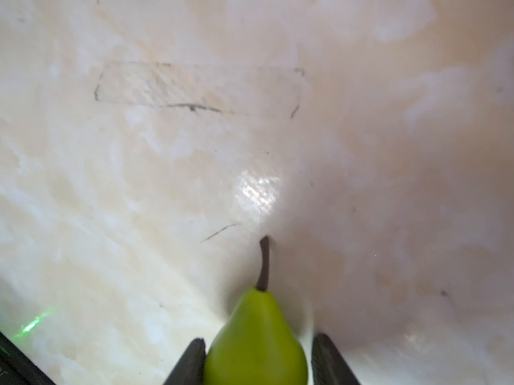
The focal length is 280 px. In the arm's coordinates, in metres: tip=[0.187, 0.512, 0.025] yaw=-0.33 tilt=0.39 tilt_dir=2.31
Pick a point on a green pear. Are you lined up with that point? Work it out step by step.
Green pear: at (256, 369)
Spot straight below the gripper: (256, 351)
Offset right in the image ~ 0.006 m
Offset up in the image ~ 0.013 m (measured parallel to the ground, though from here the point appears below the landing spot)
Image right, in the arm's axes = (cos(yaw), sin(yaw)) = (cos(-0.33), sin(-0.33)) = (0.946, -0.324)
Image up, in the arm's axes = (-sin(yaw), cos(yaw)) = (0.324, 0.946)
Move = offset right * image right + offset up * image up = 0.006 * (0.946, -0.324) + 0.013 * (0.324, 0.946) = (0.010, 0.010) m
Target = tip + move = (0.187, 0.512) + (0.010, 0.010) = (0.197, 0.522) m
Length of the move = sqrt(0.010**2 + 0.010**2) = 0.014 m
Lined up (within 0.02 m)? 0.014 < 0.02, so yes
